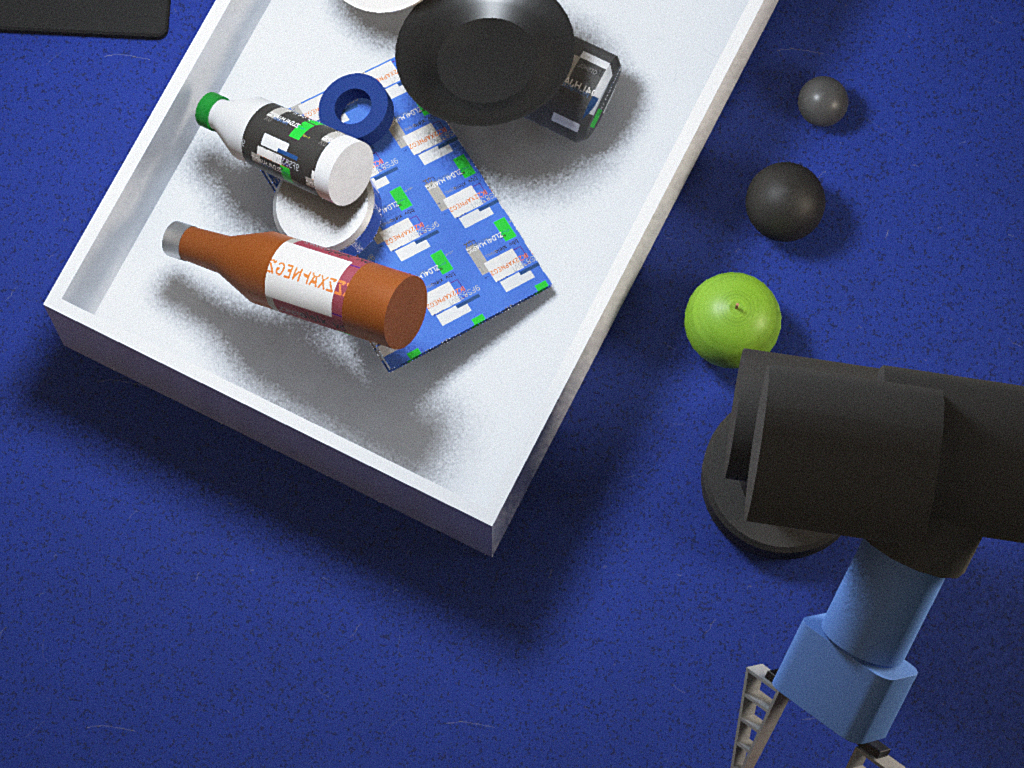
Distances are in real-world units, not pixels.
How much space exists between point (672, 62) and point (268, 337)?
0.42 m

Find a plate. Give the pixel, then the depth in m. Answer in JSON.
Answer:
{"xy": [484, 58], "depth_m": 2.442}

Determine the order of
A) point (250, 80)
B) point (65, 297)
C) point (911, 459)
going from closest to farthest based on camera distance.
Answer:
point (911, 459) → point (65, 297) → point (250, 80)

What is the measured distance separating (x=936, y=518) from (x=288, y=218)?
713 mm

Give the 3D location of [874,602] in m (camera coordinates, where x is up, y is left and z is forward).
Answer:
(-0.142, -0.235, 1.924)

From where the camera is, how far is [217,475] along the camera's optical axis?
244.7 cm

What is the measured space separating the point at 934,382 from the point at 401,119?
2.403ft

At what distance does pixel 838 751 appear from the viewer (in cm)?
239.2

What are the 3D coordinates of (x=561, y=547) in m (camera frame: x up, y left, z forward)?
(-0.134, -0.041, 2.433)

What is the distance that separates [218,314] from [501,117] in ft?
0.97

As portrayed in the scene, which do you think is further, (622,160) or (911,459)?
(622,160)

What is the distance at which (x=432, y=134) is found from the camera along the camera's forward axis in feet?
8.18

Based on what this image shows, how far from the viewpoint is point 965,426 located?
1.87 metres

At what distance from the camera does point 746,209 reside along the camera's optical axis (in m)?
2.48

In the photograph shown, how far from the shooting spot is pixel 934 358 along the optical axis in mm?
2477

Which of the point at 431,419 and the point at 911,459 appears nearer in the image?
the point at 911,459

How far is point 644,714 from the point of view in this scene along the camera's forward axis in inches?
94.42

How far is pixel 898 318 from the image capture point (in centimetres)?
248.6
